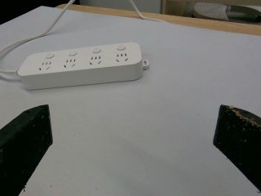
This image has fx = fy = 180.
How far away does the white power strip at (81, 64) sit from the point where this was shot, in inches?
Approx. 11.0 in.
